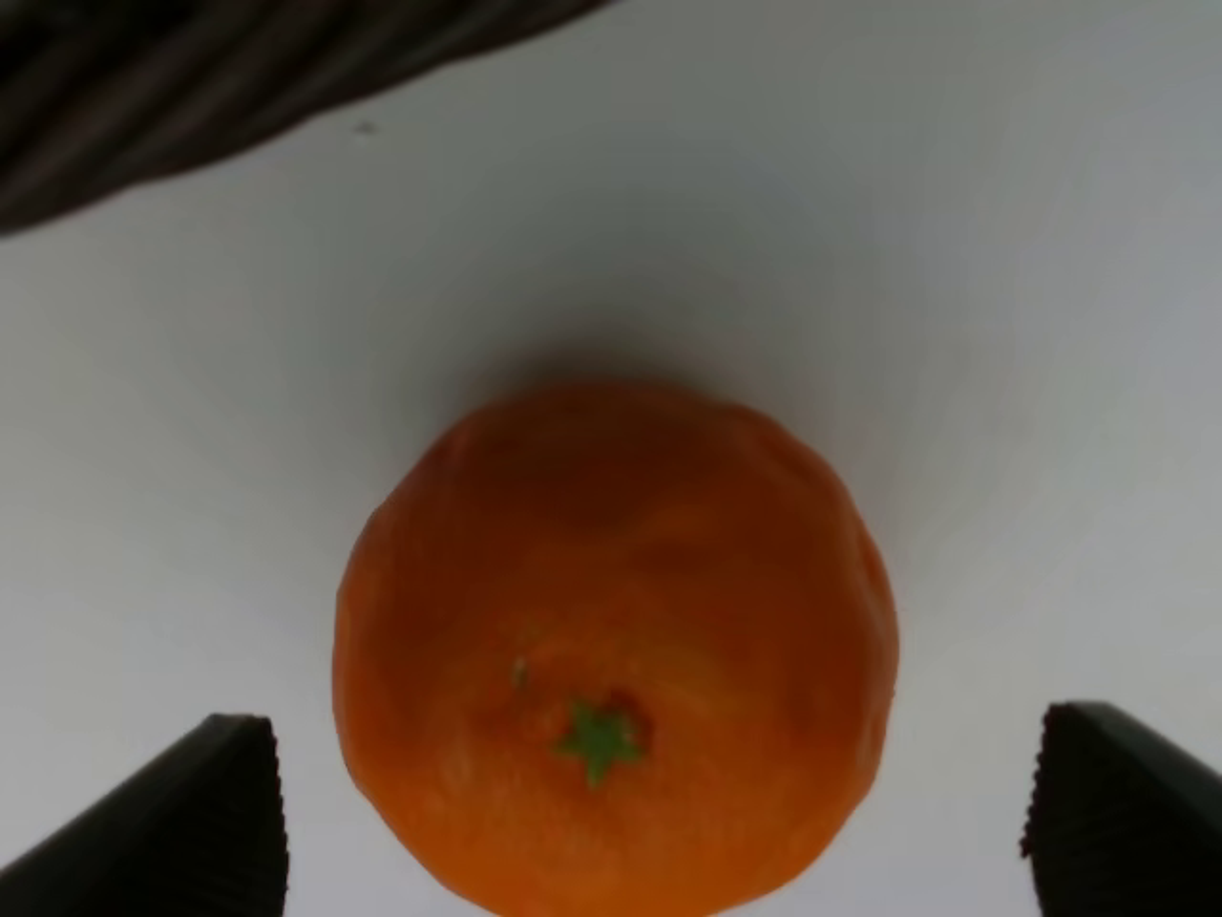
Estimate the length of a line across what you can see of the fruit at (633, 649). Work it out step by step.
Physical size ≈ 7.0 cm
Endpoints: (335, 649), (896, 649)
Apparent size = 896 − 335 = 561 px
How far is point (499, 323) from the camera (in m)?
0.168
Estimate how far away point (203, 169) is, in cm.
16.1
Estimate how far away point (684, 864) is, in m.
0.135
